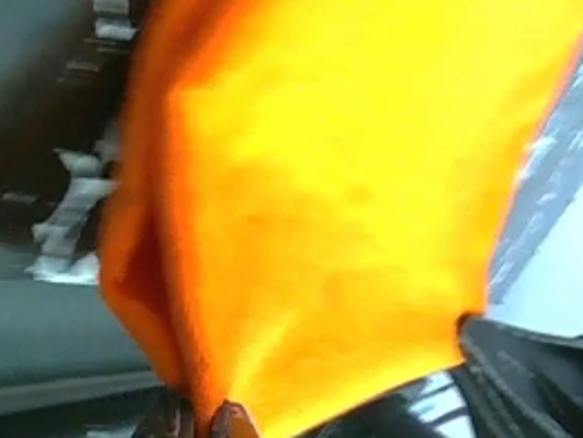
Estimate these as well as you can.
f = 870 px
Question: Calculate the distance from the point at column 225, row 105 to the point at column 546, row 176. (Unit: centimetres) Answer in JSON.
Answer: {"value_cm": 40.9}

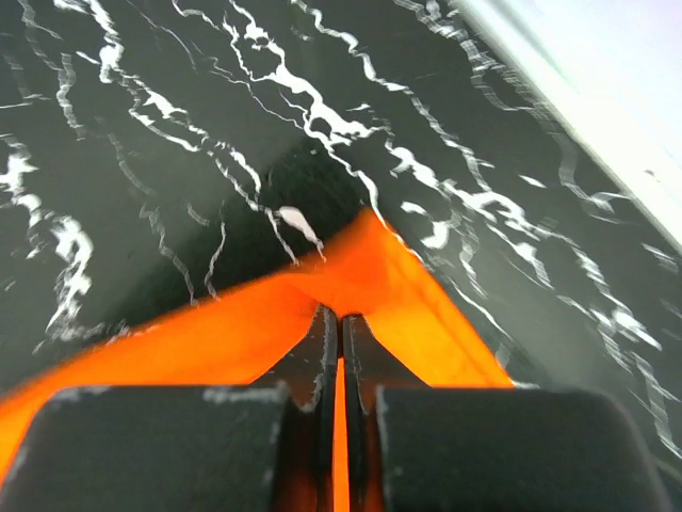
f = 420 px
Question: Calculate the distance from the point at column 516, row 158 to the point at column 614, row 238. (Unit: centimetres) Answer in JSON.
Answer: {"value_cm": 7.2}

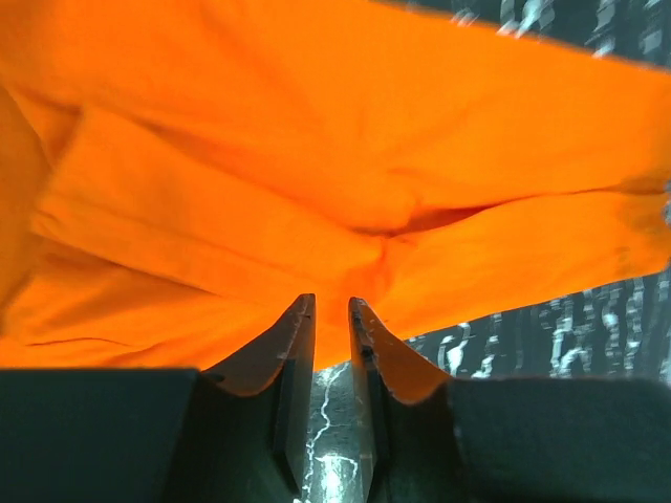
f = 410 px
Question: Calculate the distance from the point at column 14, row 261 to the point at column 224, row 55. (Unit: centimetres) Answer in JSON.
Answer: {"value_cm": 12.8}

